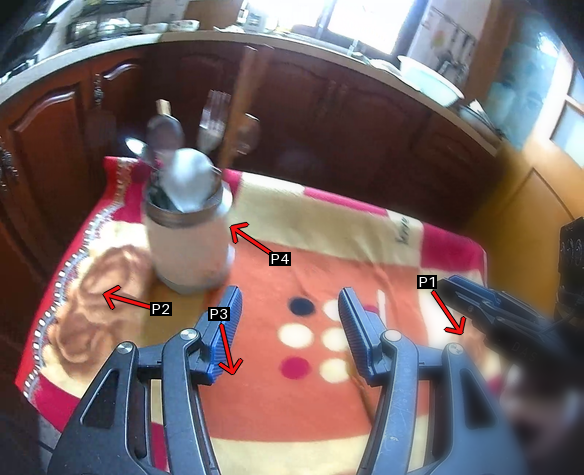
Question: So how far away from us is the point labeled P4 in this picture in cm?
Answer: 31.9

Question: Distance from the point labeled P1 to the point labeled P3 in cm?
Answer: 39.6

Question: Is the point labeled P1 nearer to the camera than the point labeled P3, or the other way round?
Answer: point labeled P3

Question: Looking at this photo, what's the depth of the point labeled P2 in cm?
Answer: 21.1

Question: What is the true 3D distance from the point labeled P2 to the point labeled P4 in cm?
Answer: 20.8

